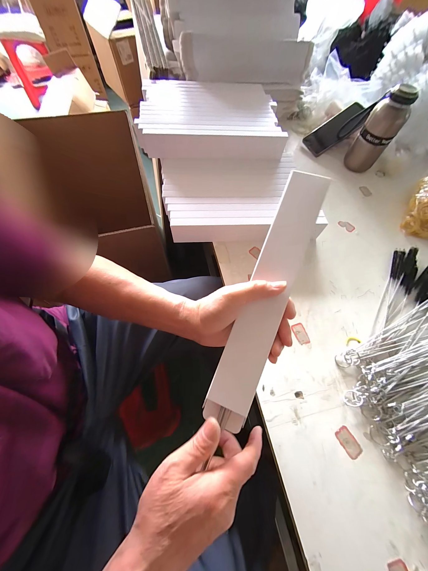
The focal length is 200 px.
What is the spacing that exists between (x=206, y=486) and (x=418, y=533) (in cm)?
28.5

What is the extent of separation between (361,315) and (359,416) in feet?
0.545

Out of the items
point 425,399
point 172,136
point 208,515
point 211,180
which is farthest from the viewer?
point 211,180

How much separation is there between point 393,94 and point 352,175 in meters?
0.158

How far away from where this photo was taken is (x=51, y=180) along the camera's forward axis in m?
1.013

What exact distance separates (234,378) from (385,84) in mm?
805

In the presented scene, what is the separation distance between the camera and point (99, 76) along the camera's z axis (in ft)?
5.698

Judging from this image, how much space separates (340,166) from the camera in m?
0.541

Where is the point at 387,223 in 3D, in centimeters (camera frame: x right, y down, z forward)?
(40.5, -14.5, 47.1)

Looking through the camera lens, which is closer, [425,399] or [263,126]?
[425,399]

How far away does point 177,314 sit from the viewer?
26.1 centimetres

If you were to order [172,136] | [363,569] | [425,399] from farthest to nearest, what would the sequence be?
[172,136] > [425,399] > [363,569]

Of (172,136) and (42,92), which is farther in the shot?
(42,92)

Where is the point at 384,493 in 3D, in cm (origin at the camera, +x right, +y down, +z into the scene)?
(22.3, 27.1, 26.3)

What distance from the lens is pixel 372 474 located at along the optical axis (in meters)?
0.271

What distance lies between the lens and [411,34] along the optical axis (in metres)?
0.492

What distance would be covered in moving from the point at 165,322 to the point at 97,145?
1037mm

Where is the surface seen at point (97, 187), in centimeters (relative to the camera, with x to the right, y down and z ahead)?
(-63.0, -52.6, 108.5)

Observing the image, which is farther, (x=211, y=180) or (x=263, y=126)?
(x=211, y=180)

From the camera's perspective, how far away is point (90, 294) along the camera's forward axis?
29.4 centimetres

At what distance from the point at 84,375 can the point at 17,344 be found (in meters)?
0.160

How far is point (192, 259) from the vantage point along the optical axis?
3.250ft

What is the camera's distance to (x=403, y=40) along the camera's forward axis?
0.504 metres
